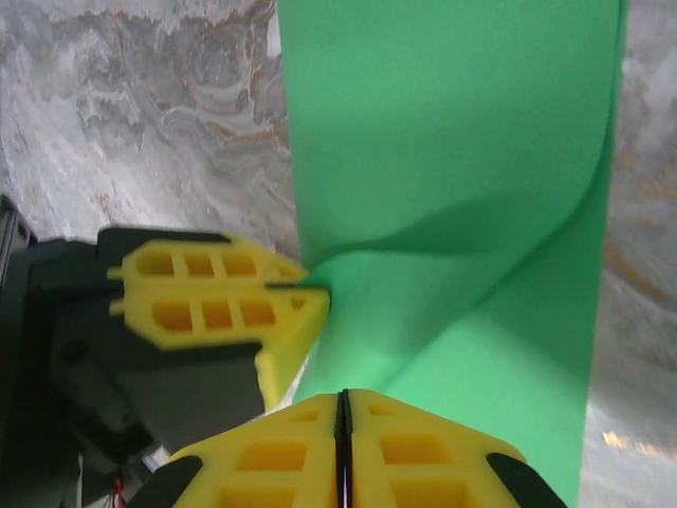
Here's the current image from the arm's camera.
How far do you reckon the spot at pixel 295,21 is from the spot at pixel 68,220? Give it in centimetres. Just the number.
32.9
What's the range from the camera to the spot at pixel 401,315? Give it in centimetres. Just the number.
12.3
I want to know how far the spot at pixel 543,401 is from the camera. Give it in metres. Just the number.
0.101
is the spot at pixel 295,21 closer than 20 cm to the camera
yes
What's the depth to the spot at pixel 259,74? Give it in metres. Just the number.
0.146
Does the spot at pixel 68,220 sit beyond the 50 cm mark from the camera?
no
